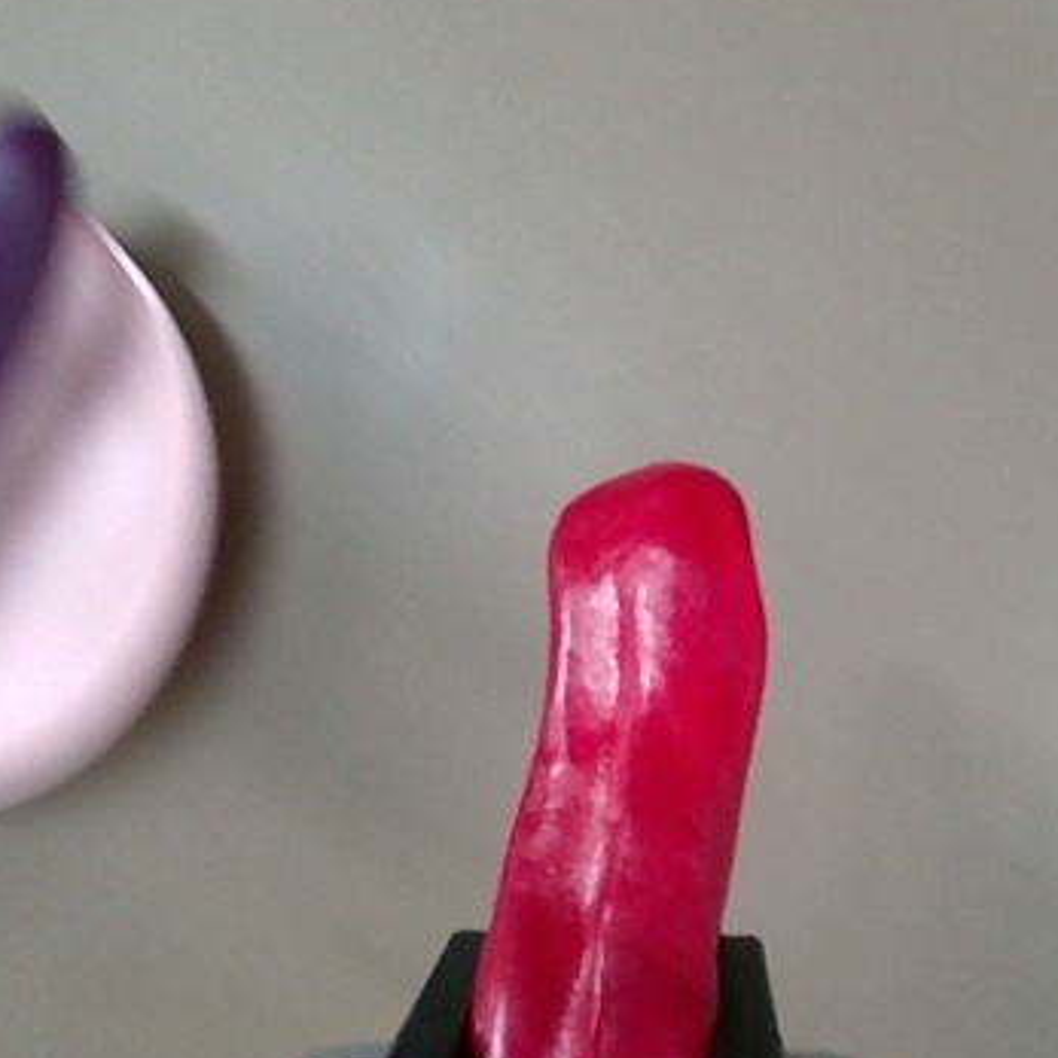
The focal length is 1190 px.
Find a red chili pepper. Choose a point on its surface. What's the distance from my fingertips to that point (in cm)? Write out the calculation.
Where the fingertips would meet: pixel (603, 1048), depth ≈ 16.4 cm
Red chili pepper: pixel (623, 803), depth ≈ 13.1 cm
Ahead = object depth - fingertip depth = 13.1 - 16.4 = -3.3 cm
Right of the fingertips ≈ 0.4 cm
Down from the fingertips ≈ -4.0 cm
Straight-line distance = √(ahead² + right² + down²) = √((-3.3)² + 0.4² + (-4.0)²) = 5.2 cm
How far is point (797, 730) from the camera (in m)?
0.351
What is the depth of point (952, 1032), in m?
0.344
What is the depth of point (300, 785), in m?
0.371
